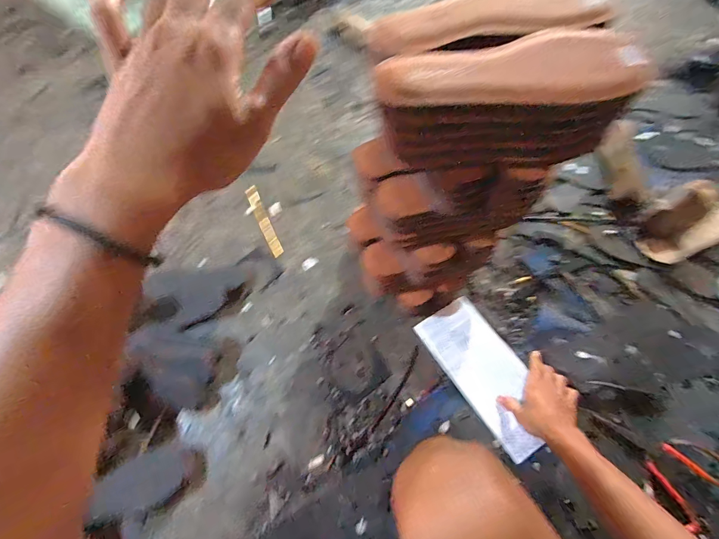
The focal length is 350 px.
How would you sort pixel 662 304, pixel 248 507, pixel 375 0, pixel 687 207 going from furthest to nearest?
pixel 375 0
pixel 687 207
pixel 662 304
pixel 248 507

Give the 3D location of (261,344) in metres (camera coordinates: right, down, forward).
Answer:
(-0.201, 0.153, 0.715)

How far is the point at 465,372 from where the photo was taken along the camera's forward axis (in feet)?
2.167

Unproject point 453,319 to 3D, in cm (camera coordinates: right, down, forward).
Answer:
(19.3, 10.3, 71.9)

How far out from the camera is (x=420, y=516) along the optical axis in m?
0.253

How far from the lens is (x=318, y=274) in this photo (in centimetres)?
77.3

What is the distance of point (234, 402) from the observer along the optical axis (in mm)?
665

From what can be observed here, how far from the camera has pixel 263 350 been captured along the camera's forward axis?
70.9 centimetres

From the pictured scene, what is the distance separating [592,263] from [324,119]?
741mm

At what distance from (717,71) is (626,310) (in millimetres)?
723

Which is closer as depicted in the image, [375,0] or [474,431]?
[474,431]

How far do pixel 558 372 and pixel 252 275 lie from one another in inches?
25.07

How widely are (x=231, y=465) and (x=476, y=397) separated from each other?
45.7 cm

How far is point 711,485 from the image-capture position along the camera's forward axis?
1.769 feet

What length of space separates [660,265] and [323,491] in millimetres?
788

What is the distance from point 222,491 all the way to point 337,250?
1.640ft

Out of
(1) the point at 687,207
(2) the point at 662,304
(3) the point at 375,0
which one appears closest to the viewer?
(2) the point at 662,304

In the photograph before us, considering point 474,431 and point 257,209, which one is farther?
point 257,209

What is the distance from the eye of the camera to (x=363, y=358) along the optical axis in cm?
68.4

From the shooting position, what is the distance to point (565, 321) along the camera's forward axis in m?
0.691

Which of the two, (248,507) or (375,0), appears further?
(375,0)

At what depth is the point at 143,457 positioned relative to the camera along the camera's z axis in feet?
2.068

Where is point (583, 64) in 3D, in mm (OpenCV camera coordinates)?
(177, -162, 276)
